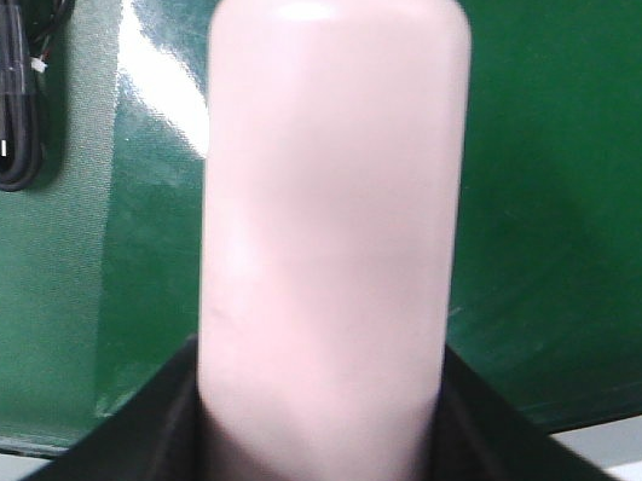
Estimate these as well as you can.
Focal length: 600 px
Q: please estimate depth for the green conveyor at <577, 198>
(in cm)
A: Roughly 27.0 cm.
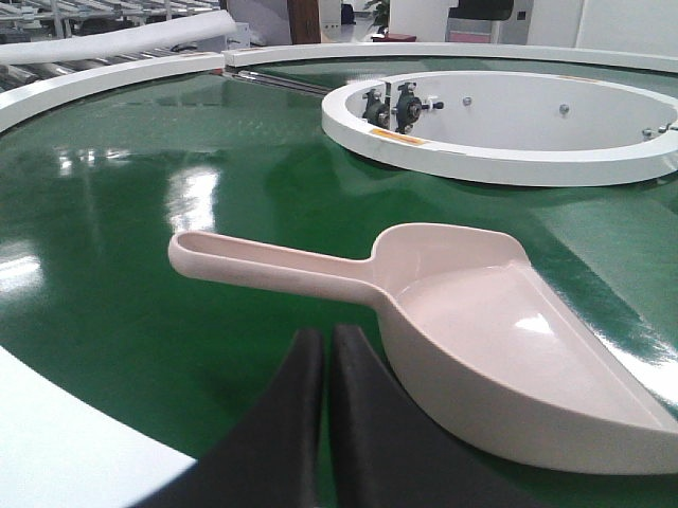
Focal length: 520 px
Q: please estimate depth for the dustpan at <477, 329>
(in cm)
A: Roughly 37.4 cm.
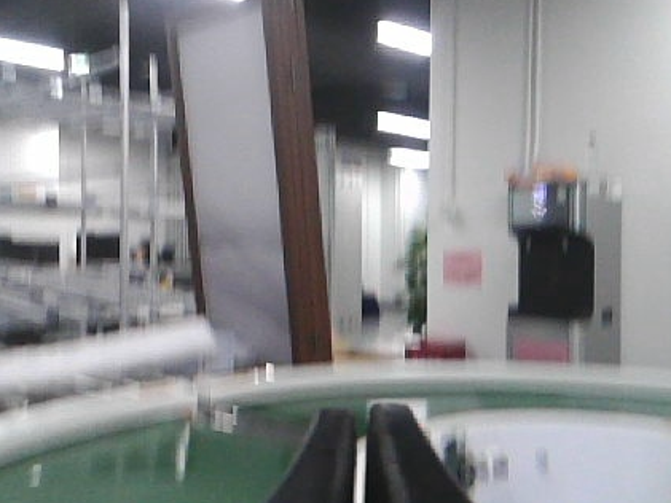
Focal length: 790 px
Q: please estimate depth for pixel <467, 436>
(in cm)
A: Roughly 112.4 cm.
